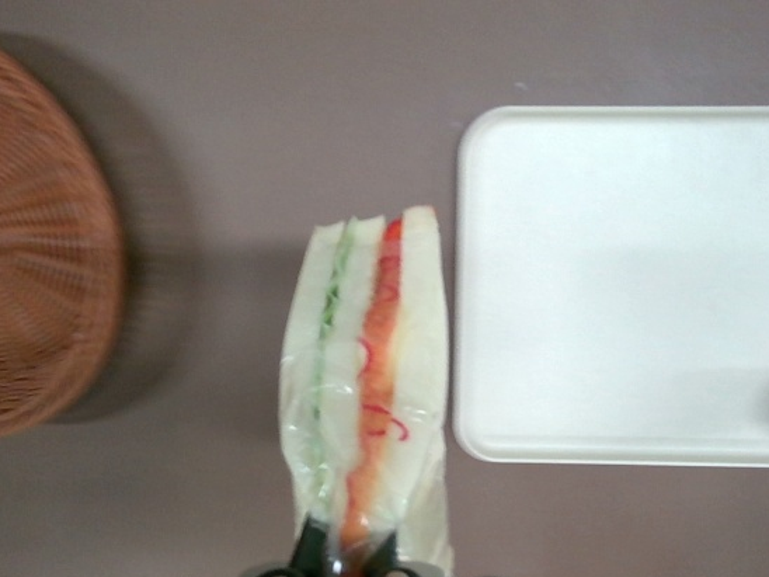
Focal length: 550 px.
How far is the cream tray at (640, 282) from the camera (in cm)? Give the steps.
True size ~ 27.2 cm
Edge pixels: (658, 108), (658, 463)
Apparent size = 463 - 108 = 355 px
Depth = focal length * true size / apparent size = 550 * 27.2 / 355 = 42.1 cm
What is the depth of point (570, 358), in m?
0.42
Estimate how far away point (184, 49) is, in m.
0.38
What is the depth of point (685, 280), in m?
0.40
